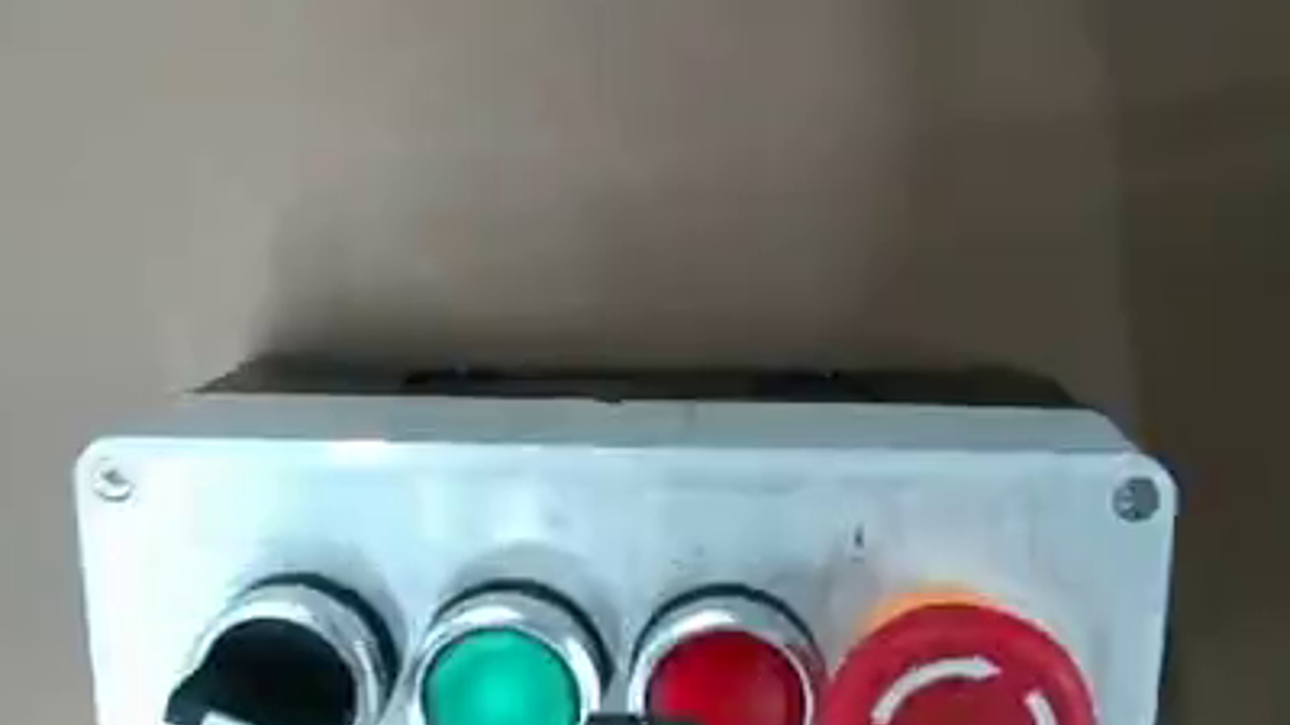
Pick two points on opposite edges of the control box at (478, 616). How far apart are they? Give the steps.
Actual span ~ 16.7 cm
Opposite edges: (89, 611), (1163, 626)
Apparent span = sqrt((1163 - 89)**2 + (626 - 611)**2) = 1074 px
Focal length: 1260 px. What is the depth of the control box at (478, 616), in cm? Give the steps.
Depth = focal length * actual span / apparent span = 1260 * 16.7 / 1074 = 19.6 cm
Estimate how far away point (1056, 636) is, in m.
0.192
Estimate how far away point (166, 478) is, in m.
0.192
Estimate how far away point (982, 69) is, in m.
0.241
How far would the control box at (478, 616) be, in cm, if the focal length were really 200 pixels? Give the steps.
Depth = focal length * actual span / apparent span = 200 * 16.7 / 1074 = 3.1 cm
